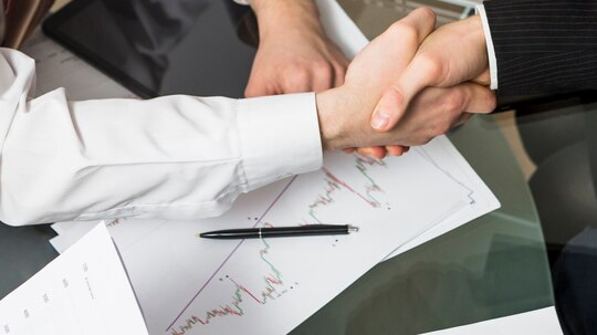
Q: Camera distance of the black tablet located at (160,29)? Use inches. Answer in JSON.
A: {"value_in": 49.2}
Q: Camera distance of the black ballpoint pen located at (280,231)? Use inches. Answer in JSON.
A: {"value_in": 43.9}
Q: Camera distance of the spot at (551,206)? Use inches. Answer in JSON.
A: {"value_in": 50.5}
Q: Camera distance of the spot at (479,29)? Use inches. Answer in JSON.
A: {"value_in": 46.2}
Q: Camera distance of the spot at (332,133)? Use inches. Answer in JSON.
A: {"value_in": 44.5}
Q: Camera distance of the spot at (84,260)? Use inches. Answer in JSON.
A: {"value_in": 37.8}
